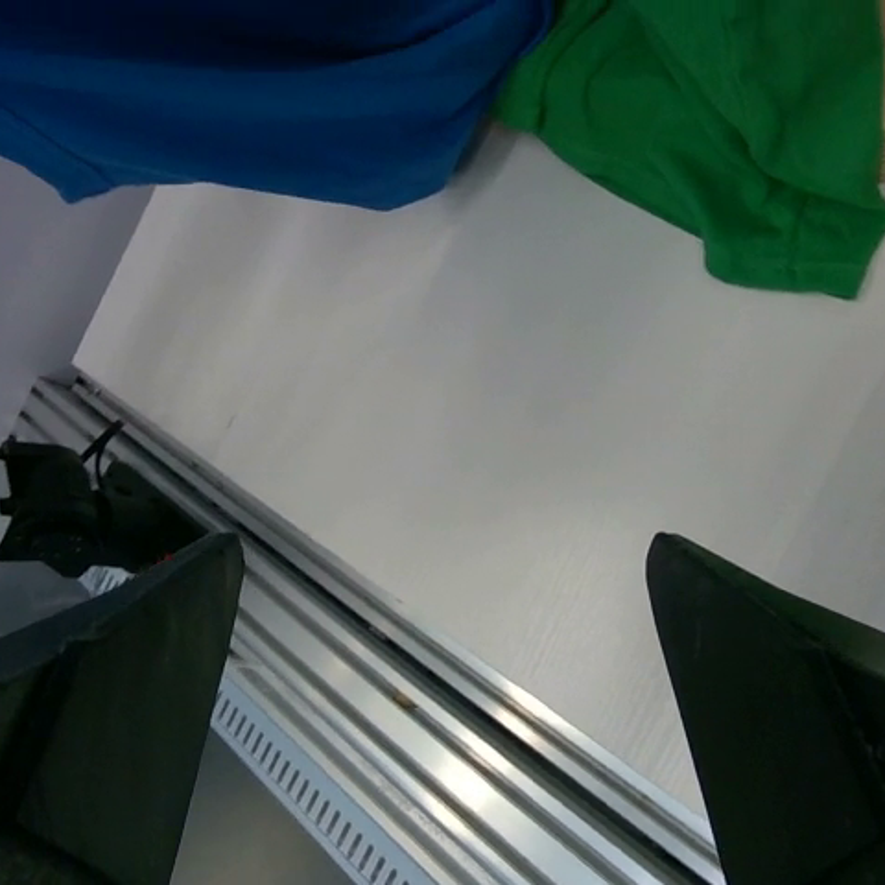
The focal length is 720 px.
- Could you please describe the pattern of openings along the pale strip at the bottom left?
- It has a row of evenly spaced, narrow dark slots.
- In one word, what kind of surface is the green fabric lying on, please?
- Table
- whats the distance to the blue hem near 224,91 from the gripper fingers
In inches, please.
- 12.3in
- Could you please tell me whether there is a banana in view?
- No, there is no banana in view.
